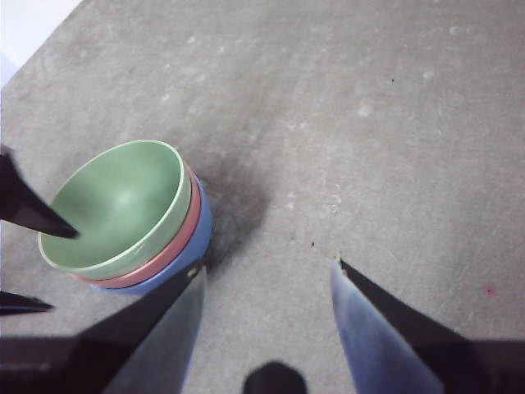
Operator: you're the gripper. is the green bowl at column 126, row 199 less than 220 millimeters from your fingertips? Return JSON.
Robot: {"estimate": false}
